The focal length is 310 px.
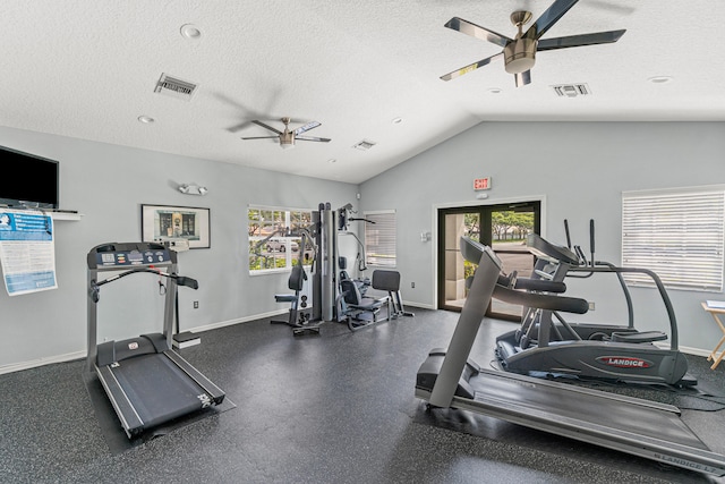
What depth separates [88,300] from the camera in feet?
10.5

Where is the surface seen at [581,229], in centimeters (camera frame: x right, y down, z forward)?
(327, -19, 461)

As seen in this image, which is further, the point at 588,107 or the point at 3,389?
the point at 588,107

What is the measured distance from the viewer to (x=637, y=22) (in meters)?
2.14

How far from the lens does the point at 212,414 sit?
2.64 m

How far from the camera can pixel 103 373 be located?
2982 millimetres

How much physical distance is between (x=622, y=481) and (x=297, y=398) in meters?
2.43

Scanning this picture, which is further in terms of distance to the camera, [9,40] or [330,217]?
[330,217]

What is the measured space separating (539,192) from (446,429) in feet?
13.4

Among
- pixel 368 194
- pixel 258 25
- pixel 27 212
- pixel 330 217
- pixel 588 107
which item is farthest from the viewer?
pixel 368 194

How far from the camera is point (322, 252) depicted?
5.30m

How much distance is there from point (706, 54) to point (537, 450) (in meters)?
3.23

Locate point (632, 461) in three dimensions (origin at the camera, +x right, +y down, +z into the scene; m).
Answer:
(1.79, 1.45, 2.04)

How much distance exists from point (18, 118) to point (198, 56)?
7.43 feet

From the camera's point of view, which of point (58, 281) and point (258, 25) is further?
point (58, 281)

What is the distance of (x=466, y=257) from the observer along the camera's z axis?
2.45 m

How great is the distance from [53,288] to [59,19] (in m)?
2.68

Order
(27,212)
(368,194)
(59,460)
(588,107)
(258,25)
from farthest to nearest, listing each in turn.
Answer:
(368,194) > (588,107) > (27,212) > (258,25) > (59,460)

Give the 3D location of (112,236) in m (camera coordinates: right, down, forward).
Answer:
(-3.33, -0.08, 4.12)

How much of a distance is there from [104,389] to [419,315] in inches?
182

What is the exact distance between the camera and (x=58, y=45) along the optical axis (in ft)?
8.35

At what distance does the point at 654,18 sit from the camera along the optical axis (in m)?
2.08

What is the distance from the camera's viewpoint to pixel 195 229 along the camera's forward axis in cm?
488
